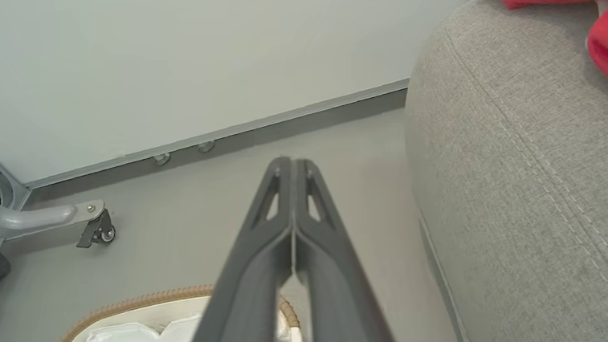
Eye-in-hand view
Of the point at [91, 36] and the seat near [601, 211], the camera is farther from the point at [91, 36].
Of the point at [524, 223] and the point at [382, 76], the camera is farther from the point at [382, 76].
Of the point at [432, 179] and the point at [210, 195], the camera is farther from the point at [210, 195].
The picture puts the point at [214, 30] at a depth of 61.8 cm.
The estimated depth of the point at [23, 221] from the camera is 70.1 cm.
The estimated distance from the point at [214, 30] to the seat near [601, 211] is 56.5 cm.
